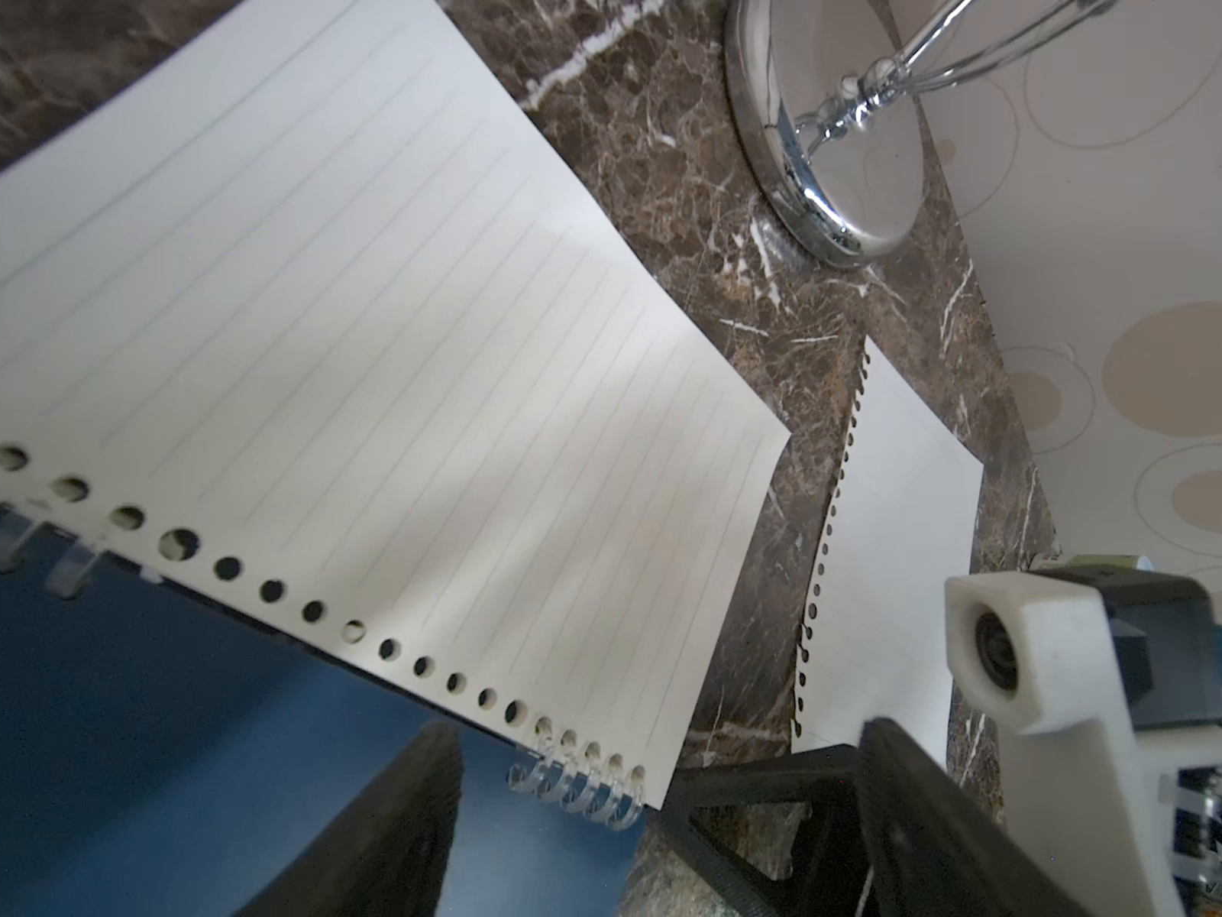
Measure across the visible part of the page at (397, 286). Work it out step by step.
Actual size: about 15.9 cm
Opposite edges: (248, 613), (493, 79)
Apparent size = sqrt((493 - 248)^2 + (613 - 79)^2) = 588 px
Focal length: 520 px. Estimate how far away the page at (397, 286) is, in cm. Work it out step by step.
Depth = focal length * actual size / apparent size = 520 * 15.9 / 588 = 14.1 cm
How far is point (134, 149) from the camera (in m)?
0.11
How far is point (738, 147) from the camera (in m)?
0.24
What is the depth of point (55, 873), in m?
0.10
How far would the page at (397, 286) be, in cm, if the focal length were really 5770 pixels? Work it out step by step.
Depth = focal length * actual size / apparent size = 5770 * 15.9 / 588 = 156.0 cm
